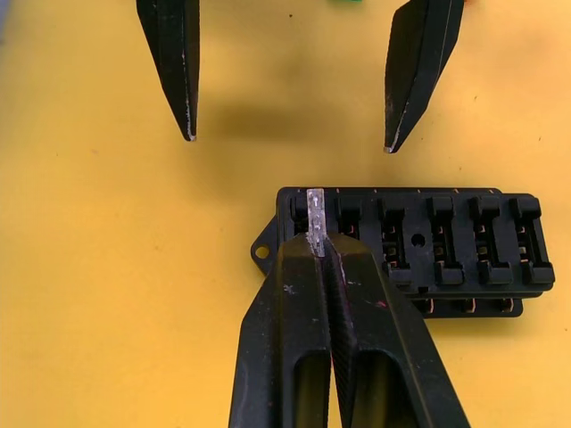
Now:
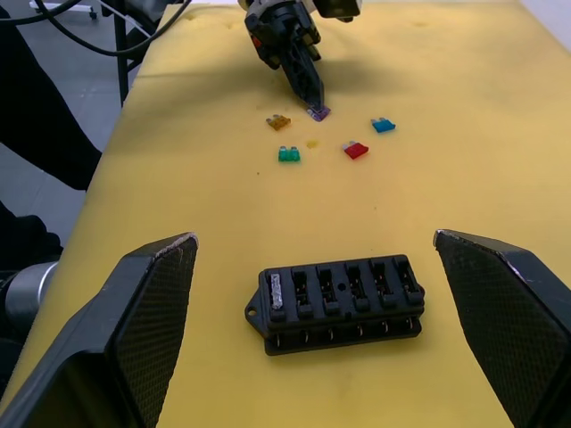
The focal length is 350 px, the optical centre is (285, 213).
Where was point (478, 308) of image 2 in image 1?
on the gripper
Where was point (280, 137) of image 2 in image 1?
out of view
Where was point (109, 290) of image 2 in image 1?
on the gripper
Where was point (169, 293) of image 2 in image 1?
on the gripper
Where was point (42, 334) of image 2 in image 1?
out of view
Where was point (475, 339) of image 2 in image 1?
on the gripper
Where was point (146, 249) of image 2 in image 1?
on the gripper
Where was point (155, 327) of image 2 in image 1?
on the gripper
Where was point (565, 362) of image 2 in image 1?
on the gripper
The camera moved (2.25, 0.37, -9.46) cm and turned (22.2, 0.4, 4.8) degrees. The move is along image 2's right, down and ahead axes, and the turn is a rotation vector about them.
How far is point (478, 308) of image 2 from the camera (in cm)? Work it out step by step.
Same point in image 1: it moves with the camera, so can't triangulate
Depth by eye ≈ 8.2 cm
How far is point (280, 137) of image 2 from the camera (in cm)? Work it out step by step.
Same point in image 1: out of view, so can't triangulate
Depth by eye ≈ 32.6 cm
